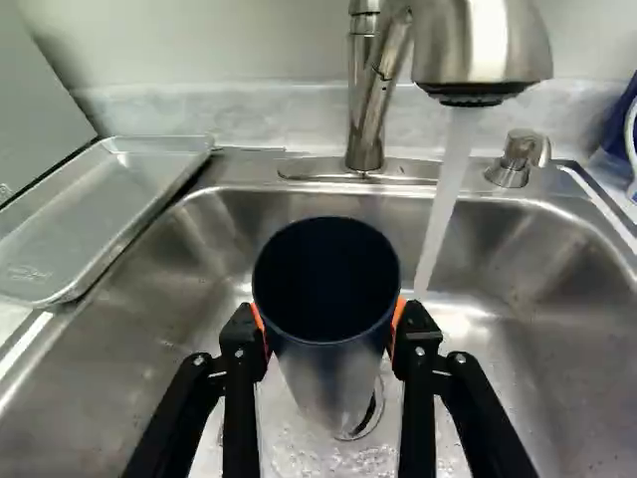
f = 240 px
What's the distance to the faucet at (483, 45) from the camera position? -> About 7.9 cm
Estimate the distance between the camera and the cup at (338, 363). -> About 10.4 cm
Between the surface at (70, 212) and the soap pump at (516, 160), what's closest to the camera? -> The soap pump at (516, 160)
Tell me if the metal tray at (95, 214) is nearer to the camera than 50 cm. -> Yes
